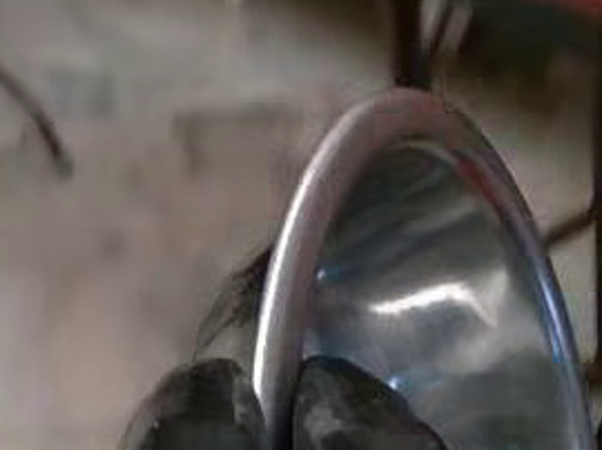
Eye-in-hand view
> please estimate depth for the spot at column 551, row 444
~18.8 cm
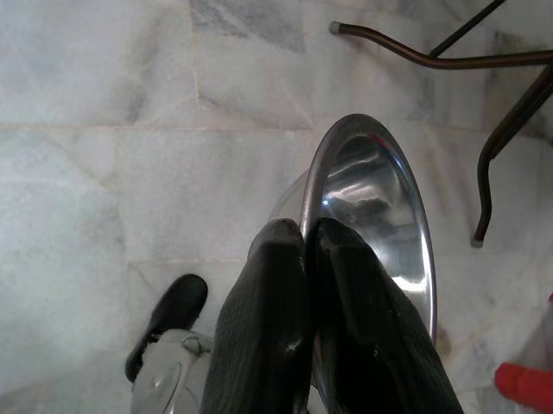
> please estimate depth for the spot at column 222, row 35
~72.1 cm
